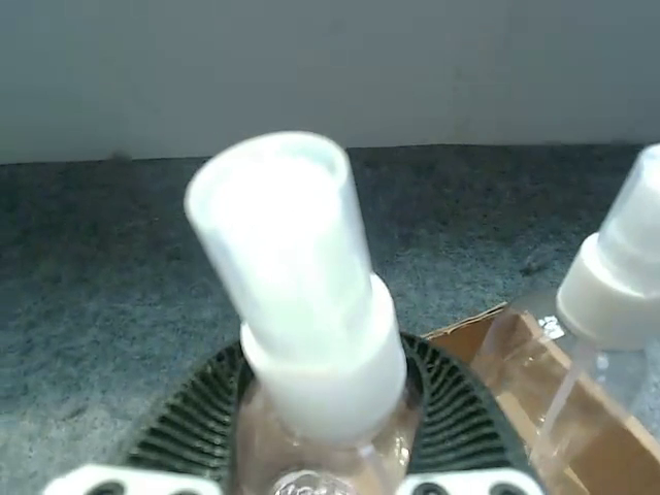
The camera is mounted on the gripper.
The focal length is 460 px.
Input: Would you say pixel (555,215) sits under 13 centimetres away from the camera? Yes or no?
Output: No.
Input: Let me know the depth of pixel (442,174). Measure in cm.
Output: About 32.3 centimetres.
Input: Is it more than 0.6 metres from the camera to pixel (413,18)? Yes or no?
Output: No.
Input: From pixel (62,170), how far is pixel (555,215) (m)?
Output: About 0.316 metres.
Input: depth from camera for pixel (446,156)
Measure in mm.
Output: Looks like 338 millimetres.
